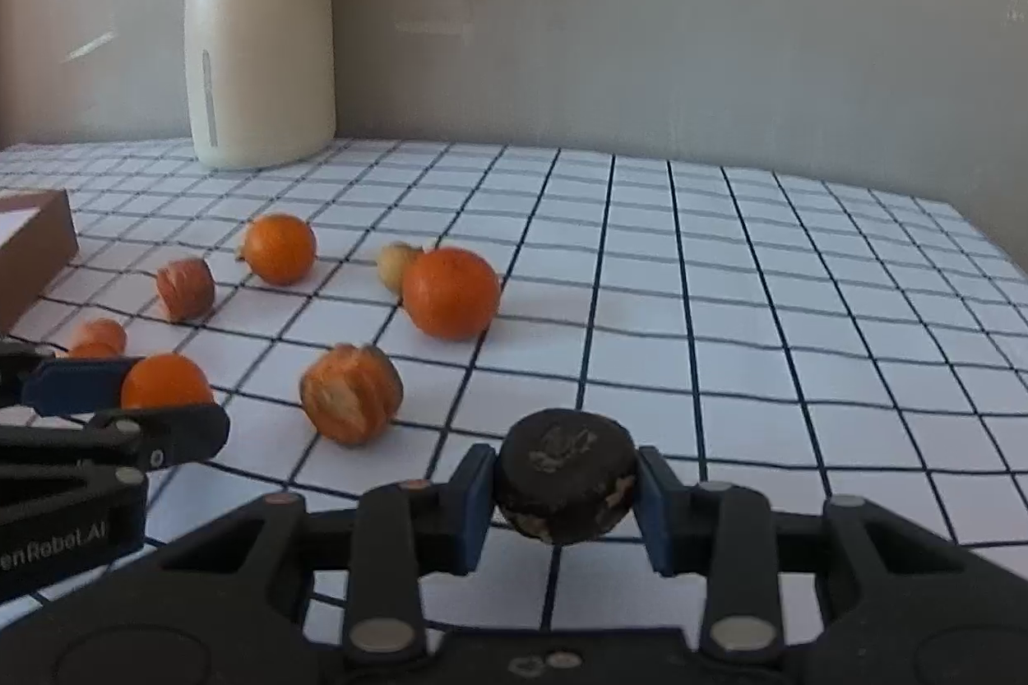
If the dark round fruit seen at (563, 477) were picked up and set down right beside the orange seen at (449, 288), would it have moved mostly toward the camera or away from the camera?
away from the camera

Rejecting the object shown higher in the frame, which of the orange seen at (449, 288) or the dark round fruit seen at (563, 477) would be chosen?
the dark round fruit

